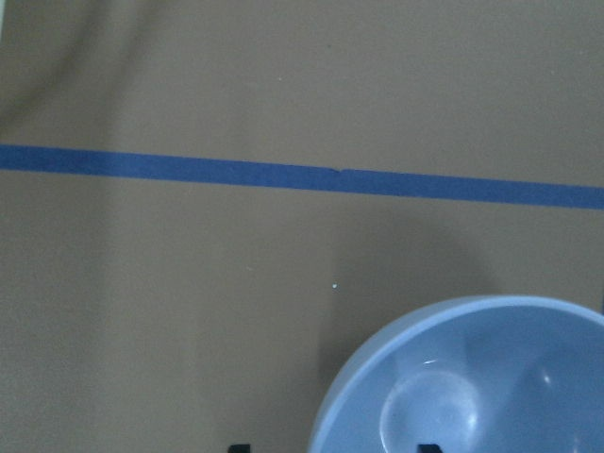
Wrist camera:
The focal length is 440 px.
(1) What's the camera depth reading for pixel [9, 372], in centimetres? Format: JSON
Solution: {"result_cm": 18.5}
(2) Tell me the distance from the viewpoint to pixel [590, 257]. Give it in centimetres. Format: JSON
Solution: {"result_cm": 20.5}
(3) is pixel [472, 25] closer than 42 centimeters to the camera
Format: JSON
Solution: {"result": true}
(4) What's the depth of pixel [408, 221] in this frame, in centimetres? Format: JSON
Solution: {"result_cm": 19.6}
